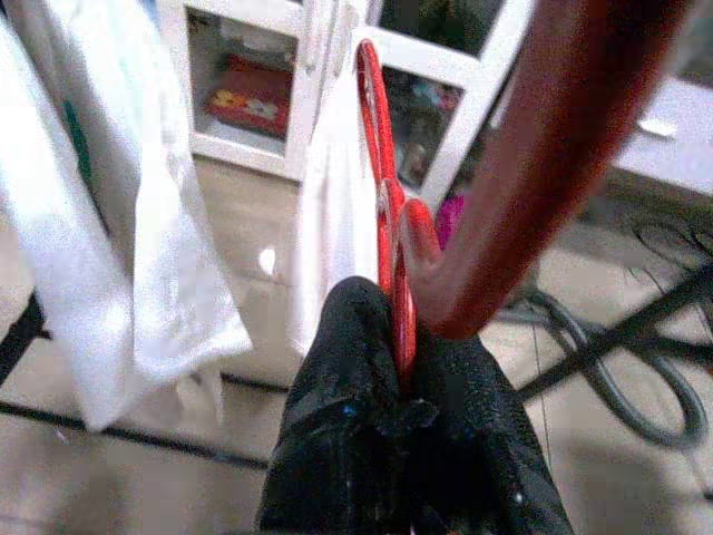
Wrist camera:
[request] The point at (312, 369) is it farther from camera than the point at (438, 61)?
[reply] No
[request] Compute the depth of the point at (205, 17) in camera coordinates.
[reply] 1019 millimeters
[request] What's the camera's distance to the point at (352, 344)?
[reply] 66 millimeters
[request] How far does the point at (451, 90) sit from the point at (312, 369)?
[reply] 984 millimeters
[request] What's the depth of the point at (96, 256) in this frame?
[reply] 278 millimeters
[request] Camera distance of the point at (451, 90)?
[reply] 951 millimeters
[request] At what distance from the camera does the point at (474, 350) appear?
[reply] 68 millimeters
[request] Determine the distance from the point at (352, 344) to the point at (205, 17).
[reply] 1160 millimeters
